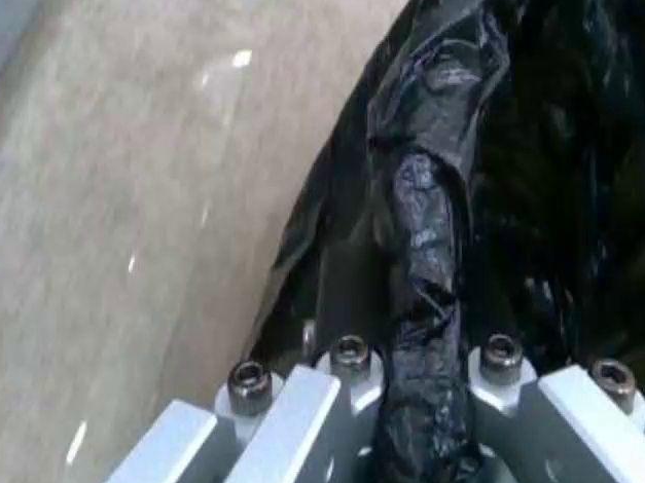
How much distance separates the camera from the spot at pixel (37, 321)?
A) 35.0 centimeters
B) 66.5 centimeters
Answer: A
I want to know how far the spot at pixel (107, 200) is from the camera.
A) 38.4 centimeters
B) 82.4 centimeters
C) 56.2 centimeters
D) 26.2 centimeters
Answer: A
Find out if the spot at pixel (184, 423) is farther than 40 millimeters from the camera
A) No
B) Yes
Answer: B
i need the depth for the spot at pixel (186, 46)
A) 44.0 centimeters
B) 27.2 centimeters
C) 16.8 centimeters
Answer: A
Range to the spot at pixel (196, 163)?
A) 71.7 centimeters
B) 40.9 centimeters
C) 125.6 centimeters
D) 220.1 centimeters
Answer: B
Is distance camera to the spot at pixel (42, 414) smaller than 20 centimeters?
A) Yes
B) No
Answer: B
